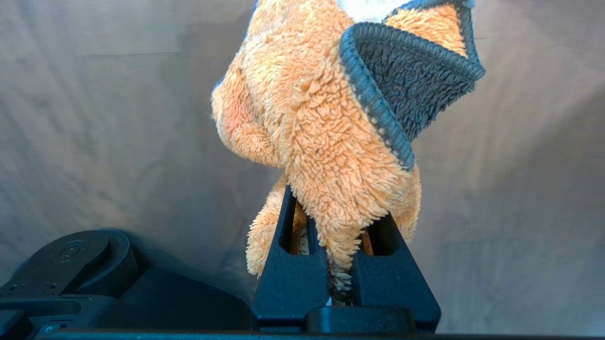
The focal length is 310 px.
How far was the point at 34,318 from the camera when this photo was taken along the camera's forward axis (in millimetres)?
321

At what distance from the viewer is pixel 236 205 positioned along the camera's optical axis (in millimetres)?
478

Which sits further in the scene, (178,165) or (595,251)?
(595,251)

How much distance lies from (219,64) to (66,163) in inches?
10.85

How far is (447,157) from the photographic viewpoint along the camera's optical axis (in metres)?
0.438

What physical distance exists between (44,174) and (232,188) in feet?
0.921

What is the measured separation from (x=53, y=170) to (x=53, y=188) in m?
0.032

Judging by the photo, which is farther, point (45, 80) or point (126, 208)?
point (126, 208)

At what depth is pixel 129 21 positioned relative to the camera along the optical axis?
36.7cm

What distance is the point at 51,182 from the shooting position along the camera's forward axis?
1.499 feet

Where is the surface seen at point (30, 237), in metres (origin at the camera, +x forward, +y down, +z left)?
(0.498, 0.114, 0.450)

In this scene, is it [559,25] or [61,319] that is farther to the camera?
[559,25]

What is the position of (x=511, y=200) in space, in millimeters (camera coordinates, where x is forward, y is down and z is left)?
(467, 49, -326)

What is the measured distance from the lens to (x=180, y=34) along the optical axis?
374 millimetres

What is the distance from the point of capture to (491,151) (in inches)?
17.09

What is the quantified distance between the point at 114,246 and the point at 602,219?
762 mm

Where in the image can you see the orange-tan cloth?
[321, 123]

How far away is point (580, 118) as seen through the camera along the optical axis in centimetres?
41.6
